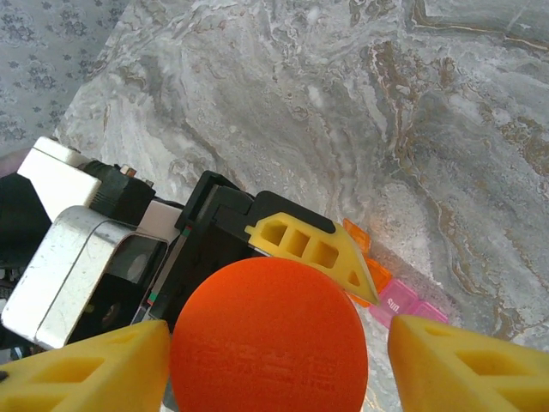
### Is the spot at (399, 188) less than 700 mm from the camera?
yes

### Give me the range from the camera to the spot at (301, 220).
149 mm

### The spot at (165, 232) and the spot at (72, 301): which of them is farther from the lens?
the spot at (165, 232)

